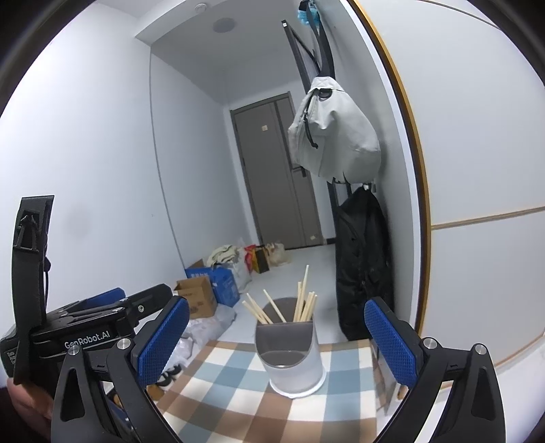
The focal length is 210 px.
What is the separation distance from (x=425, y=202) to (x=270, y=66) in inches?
114.63

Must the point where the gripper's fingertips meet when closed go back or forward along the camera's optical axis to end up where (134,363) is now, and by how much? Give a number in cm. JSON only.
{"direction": "back", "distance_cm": 7.2}

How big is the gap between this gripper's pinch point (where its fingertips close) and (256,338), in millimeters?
267

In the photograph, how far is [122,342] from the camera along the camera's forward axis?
0.06 m

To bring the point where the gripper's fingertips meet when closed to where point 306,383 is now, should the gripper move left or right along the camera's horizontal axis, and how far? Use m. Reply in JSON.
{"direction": "right", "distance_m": 0.049}

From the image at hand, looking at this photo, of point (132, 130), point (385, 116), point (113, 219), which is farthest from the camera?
point (132, 130)

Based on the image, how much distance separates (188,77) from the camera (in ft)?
5.44

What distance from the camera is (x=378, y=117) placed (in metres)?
0.35

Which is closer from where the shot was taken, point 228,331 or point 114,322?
point 114,322

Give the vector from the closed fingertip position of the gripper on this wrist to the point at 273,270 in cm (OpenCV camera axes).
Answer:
(-5.4, 30.4, 201.9)

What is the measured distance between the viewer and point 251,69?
2205 millimetres

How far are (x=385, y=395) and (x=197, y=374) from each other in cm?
42.2

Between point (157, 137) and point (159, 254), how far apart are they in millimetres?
900

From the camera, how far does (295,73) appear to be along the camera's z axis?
2100 mm

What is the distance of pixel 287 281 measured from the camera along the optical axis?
1.83m

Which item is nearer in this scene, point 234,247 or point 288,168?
point 234,247

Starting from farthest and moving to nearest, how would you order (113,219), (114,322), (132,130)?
(132,130), (113,219), (114,322)

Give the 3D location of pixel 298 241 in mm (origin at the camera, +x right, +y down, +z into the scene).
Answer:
(256, 55, 2725)

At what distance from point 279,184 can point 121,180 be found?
1897mm

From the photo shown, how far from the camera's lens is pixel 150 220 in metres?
1.21

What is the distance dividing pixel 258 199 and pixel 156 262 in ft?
5.63

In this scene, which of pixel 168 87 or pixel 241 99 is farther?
pixel 241 99

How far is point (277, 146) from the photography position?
2454 mm

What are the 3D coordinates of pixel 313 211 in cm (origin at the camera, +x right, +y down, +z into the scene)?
(43.2, -31.8, 256.2)

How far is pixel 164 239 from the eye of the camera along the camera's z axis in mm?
1321

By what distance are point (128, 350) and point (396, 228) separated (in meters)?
0.50

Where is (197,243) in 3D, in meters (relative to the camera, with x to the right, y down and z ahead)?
(-0.690, 0.053, 1.684)
